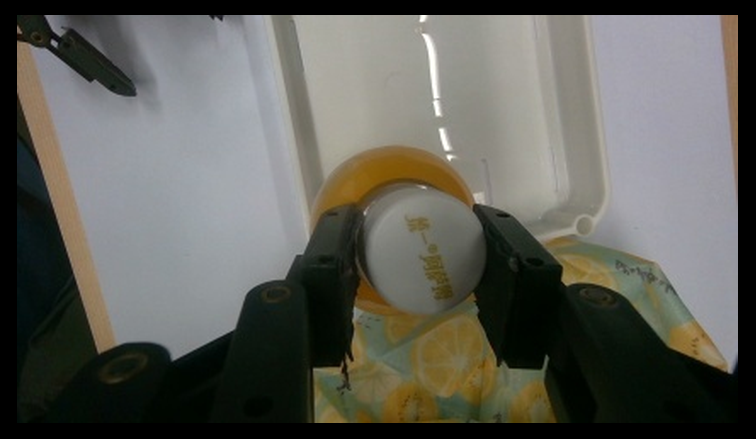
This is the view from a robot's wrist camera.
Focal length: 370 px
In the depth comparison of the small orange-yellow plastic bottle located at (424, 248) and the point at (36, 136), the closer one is the small orange-yellow plastic bottle located at (424, 248).
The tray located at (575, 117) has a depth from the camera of 26.1 centimetres.
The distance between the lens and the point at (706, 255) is 30.9 centimetres.
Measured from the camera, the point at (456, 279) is 9.0 centimetres away.
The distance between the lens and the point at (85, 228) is 24.0 centimetres.
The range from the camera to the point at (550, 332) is 7.8 centimetres.
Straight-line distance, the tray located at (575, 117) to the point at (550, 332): 23.1 centimetres.
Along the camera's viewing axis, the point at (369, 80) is 25.6 centimetres out.
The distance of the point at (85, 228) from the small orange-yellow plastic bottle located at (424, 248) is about 25.2 centimetres.
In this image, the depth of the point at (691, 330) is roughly 22.1 centimetres.
